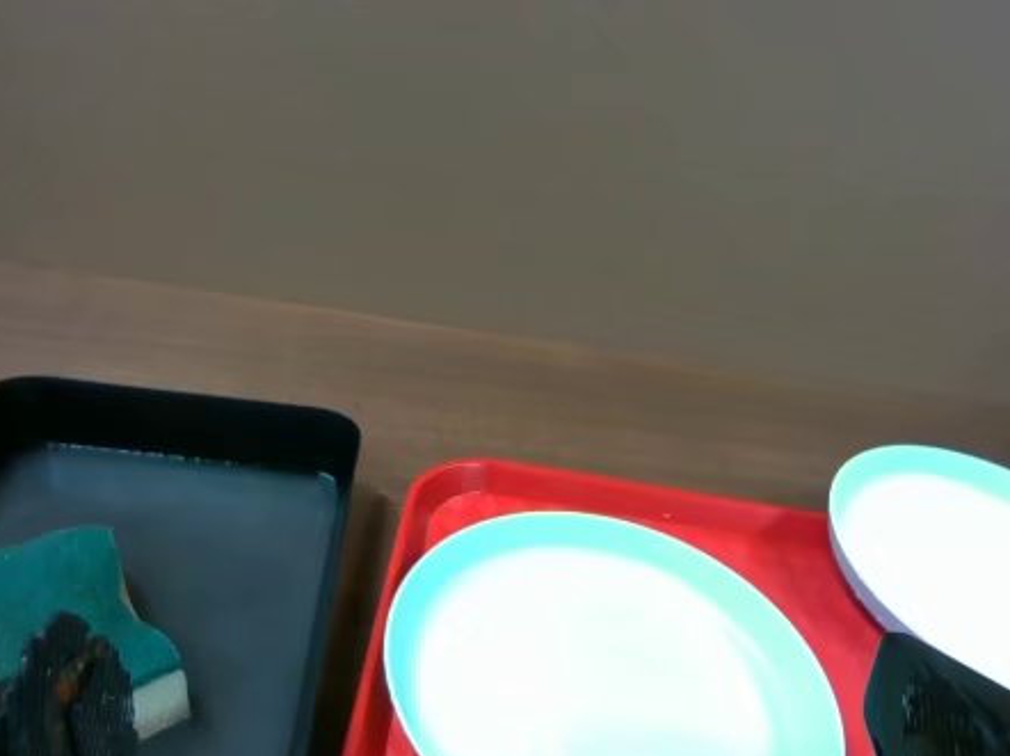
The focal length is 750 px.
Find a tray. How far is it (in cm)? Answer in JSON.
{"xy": [211, 476], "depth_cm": 38.6}
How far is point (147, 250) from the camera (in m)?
0.56
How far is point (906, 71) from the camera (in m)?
0.53
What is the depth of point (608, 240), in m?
0.58
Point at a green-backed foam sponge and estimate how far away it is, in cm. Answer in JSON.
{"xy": [37, 578], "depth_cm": 27.2}
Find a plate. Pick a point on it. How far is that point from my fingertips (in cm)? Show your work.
Where the fingertips would meet: pixel (492, 675), depth ≈ 9.5 cm
Plate: pixel (613, 695), depth ≈ 30.6 cm
Forward = object depth − fingertip depth = 30.6 − 9.5 = 21.1 cm
Right of the fingertips ≈ 4.8 cm
Down from the fingertips ≈ 8.3 cm
Total distance = √(forward² + right² + down²) = √(21.1² + 4.8² + 8.3²) = 23.2 cm
